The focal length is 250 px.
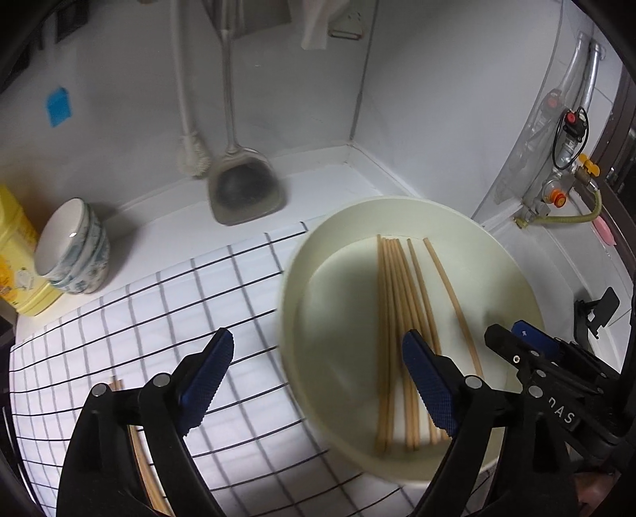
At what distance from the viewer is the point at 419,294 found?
254 millimetres

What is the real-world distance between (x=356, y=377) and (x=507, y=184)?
12.23 inches

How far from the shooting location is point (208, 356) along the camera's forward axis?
84 mm

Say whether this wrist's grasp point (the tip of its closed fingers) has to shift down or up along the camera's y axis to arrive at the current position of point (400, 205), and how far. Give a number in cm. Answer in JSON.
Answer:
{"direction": "up", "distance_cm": 10.4}

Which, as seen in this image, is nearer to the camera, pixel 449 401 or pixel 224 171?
pixel 449 401

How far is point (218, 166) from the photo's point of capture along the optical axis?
25.7cm

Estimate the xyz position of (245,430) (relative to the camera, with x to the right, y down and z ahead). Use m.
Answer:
(-0.067, 0.151, 0.180)

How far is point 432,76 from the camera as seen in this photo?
21.4 cm

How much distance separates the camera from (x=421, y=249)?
290mm

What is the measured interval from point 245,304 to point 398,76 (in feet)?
1.205

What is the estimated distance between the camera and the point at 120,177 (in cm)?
23.9

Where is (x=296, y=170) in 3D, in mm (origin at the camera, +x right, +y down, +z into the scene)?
(-37, -164, 394)

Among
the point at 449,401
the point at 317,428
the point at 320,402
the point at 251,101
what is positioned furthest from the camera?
the point at 251,101

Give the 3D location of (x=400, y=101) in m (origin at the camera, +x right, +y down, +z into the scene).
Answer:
(0.120, -0.238, 0.280)

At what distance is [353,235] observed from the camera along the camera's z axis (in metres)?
0.273

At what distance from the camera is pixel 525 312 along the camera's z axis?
0.208m

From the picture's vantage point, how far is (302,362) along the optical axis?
20.2cm

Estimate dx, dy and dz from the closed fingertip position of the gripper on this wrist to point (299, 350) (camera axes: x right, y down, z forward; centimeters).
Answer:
(-1.6, 4.1, 7.7)

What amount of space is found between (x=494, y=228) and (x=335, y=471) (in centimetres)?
44.1

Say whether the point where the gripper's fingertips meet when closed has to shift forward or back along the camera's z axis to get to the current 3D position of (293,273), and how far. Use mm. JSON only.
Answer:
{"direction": "forward", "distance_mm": 68}

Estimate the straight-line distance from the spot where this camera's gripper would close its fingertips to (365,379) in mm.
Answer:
106

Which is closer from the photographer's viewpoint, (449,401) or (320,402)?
(449,401)

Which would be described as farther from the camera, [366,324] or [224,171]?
[224,171]

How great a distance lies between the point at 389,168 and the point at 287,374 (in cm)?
34.6

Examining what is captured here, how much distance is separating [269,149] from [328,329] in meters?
0.285

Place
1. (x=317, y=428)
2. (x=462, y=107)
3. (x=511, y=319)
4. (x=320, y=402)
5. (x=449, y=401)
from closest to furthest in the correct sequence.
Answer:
(x=449, y=401)
(x=317, y=428)
(x=320, y=402)
(x=462, y=107)
(x=511, y=319)

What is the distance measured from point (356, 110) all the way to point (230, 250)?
319 millimetres
